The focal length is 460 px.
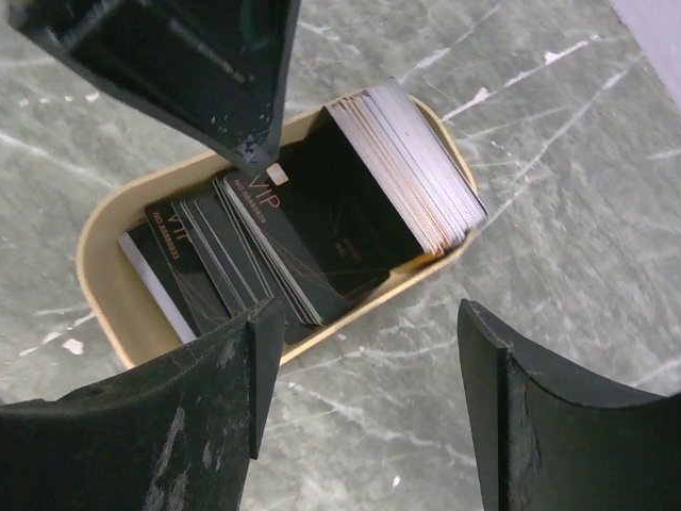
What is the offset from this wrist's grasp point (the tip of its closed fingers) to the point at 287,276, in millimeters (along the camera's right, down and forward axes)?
(-36, -7, 90)

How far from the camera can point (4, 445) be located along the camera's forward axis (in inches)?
1.97

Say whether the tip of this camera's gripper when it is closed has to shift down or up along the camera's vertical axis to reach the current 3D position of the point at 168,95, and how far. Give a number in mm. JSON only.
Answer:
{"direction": "up", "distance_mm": 62}

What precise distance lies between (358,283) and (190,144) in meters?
0.120

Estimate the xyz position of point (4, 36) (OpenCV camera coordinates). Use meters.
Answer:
(-0.171, -0.112, 0.252)

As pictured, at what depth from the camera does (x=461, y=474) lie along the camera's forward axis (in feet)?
0.857

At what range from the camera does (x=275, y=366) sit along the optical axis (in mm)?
147

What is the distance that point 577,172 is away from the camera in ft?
1.046

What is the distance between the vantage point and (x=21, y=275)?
0.234 metres

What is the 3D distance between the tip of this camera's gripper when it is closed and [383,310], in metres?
0.122

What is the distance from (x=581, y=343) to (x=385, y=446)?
0.149 meters

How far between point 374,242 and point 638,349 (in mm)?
211

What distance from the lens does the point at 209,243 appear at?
238 mm

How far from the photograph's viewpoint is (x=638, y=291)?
1.024ft

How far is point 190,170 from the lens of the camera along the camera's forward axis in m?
0.226

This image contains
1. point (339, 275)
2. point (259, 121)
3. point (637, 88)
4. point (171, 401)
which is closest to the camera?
point (171, 401)

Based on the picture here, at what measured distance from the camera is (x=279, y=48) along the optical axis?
136 millimetres

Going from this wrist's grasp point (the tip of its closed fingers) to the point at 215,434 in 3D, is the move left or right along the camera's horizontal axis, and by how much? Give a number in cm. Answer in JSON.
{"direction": "left", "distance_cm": 3.5}

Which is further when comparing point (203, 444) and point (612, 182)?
point (612, 182)

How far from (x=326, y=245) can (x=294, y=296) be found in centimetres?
3.2

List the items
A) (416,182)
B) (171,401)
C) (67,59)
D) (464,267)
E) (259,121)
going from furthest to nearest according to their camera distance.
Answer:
(464,267)
(416,182)
(259,121)
(67,59)
(171,401)

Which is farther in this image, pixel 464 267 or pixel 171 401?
pixel 464 267

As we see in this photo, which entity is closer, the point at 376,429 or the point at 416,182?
the point at 416,182

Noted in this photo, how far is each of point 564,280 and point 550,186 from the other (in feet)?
0.218

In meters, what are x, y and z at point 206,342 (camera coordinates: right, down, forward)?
(-0.031, 0.020, 0.112)

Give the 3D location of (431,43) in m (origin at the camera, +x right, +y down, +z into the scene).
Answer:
(0.062, -0.146, 0.310)

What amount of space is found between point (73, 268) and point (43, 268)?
0.013 m
